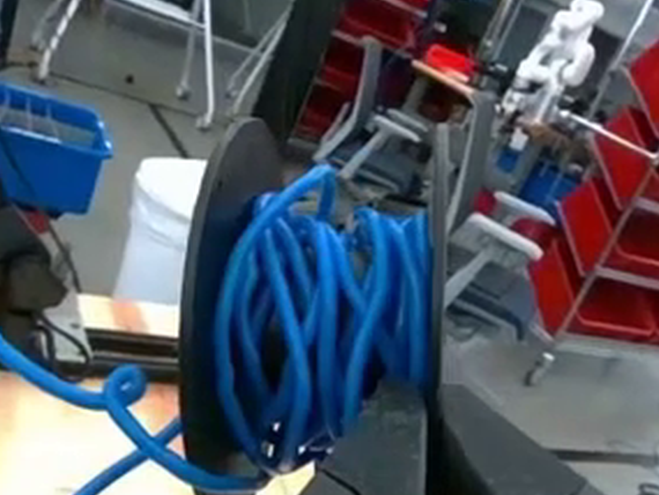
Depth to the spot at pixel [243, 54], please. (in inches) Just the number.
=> 215.4
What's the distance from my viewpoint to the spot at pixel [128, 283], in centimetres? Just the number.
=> 207.3
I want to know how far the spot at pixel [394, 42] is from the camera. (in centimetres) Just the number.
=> 465.8
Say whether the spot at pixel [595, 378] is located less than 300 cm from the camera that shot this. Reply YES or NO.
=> NO.
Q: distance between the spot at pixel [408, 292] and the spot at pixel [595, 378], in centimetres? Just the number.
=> 380.1
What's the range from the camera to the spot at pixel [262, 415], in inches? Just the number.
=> 4.9
